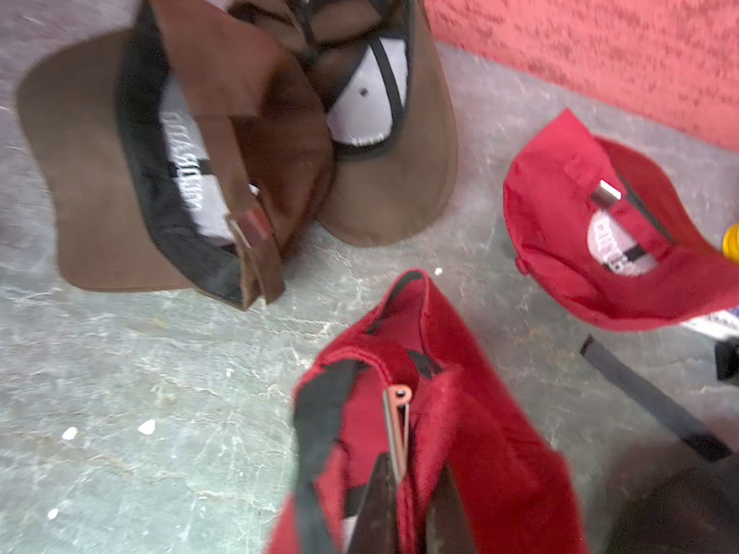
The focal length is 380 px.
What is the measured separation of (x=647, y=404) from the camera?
28.5cm

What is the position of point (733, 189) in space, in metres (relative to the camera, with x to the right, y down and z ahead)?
(0.400, -0.089, 0.368)

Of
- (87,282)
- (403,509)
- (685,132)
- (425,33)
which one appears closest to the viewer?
(403,509)

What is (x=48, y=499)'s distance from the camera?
27.2 centimetres

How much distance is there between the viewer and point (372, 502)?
0.07 metres

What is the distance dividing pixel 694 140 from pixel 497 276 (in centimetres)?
30.8

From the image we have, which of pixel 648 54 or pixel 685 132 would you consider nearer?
pixel 648 54

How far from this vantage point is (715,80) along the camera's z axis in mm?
343

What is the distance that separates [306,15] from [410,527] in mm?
348

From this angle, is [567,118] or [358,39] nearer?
[567,118]

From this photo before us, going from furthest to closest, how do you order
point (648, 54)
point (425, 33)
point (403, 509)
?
point (648, 54)
point (425, 33)
point (403, 509)

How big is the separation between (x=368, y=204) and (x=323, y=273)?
0.07 metres

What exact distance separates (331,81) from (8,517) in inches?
15.85

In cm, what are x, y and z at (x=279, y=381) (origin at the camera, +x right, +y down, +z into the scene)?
(-6.6, 7.3, 29.9)

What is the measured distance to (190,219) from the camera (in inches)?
13.31

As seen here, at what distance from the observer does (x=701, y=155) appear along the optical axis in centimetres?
38.6

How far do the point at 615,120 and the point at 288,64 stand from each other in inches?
14.73

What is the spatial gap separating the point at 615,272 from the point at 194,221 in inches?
14.55

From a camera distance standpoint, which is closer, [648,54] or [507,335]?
[507,335]

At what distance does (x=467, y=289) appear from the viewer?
1.074 feet

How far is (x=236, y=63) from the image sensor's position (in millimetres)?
231

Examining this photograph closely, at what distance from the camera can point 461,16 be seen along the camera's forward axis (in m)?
0.43

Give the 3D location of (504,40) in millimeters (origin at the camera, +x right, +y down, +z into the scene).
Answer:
(161, -262, 423)
